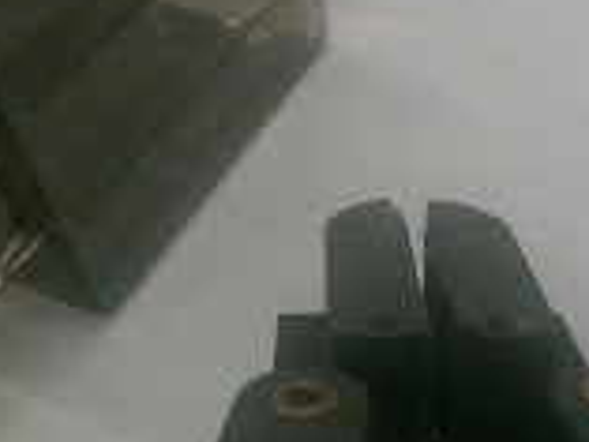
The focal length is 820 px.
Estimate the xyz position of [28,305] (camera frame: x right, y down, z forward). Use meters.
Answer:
(-0.074, 0.024, 0.231)

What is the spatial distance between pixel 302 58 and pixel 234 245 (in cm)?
7.8

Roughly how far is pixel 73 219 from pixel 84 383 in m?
0.044

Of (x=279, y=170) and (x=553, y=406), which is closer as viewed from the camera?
(x=553, y=406)

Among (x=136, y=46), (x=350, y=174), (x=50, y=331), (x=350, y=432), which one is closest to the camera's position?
(x=350, y=432)

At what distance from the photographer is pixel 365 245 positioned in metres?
0.097

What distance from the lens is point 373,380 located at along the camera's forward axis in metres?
0.080

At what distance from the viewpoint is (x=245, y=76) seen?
0.252 meters

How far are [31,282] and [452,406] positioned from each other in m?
0.174

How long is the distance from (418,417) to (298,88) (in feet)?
0.691

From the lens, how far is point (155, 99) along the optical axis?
21.6 cm

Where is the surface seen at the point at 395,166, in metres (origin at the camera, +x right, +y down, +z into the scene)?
(0.031, -0.016, 0.251)

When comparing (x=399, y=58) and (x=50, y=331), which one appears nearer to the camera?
(x=50, y=331)

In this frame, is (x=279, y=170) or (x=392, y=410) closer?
(x=392, y=410)

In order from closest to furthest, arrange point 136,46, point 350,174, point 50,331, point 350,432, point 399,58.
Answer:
1. point 350,432
2. point 136,46
3. point 50,331
4. point 350,174
5. point 399,58

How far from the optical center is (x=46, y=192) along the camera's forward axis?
18.9cm

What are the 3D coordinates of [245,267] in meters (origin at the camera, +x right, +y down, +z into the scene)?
(-0.013, 0.013, 0.231)

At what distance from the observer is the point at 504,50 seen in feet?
0.927

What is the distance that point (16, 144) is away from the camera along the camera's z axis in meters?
0.179

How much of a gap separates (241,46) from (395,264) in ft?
0.537

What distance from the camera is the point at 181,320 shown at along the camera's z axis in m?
0.221

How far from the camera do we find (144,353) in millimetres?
215
